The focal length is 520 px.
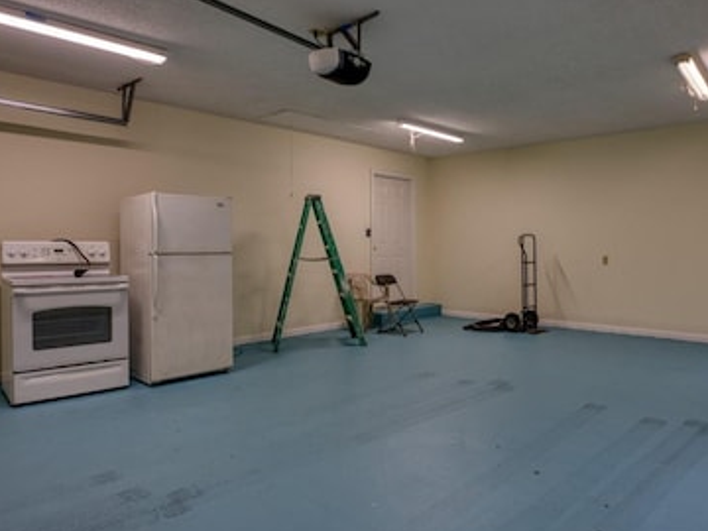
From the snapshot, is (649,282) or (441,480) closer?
(441,480)

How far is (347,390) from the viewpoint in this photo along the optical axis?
14.4 feet

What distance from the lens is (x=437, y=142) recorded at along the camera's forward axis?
24.1 ft

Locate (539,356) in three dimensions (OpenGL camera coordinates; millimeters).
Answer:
(2010, -977, -5306)

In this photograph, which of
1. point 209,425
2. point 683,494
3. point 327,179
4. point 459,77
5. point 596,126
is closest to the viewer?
point 683,494

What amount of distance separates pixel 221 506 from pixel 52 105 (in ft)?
14.1

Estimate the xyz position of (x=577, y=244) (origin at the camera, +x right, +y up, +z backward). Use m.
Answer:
(3.16, 0.29, -6.87)

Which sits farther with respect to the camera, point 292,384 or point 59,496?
point 292,384

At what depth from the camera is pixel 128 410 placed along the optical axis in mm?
4163

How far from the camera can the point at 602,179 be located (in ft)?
21.6

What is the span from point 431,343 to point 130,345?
3.19 m

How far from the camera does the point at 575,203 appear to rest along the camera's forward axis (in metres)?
6.88

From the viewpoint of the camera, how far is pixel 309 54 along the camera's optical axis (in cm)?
378

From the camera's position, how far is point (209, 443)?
132 inches

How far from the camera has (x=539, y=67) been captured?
4.14 metres

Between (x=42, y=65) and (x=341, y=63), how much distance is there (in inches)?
113

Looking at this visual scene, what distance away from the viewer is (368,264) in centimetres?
787

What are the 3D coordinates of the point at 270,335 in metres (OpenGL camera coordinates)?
(-0.98, -0.87, -6.80)

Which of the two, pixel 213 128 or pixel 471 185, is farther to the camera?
pixel 471 185

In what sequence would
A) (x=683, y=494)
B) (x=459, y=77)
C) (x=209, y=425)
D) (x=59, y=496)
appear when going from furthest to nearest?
(x=459, y=77), (x=209, y=425), (x=59, y=496), (x=683, y=494)

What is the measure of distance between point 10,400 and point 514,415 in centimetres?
379

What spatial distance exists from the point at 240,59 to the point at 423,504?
3609 mm

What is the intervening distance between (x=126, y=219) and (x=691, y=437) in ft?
16.5
